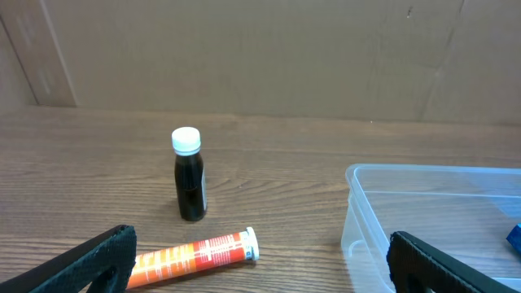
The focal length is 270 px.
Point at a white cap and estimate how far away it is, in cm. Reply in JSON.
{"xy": [185, 134], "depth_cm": 28.5}
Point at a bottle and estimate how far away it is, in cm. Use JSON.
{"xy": [189, 171], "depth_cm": 29.1}
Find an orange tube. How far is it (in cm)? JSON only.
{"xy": [165, 264], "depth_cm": 24.6}
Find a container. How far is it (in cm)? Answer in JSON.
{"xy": [453, 204], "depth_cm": 29.4}
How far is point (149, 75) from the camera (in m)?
0.576
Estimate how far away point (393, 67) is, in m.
0.564
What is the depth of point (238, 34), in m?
0.533
